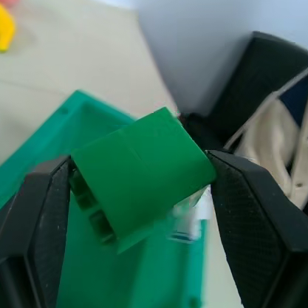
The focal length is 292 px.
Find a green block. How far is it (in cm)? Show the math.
Position in the image: (137, 169)
Opposite edges: (99, 200), (200, 150)
Span in the image = √((200 - 99)² + (200 - 150)²) = 113 px
Physical span ≈ 4.0 cm
Depth = focal length · physical span / span in the image = 292 · 4.0 / 113 = 10.3 cm
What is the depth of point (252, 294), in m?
0.069
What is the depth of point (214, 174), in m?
0.098
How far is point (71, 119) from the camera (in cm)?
20.1
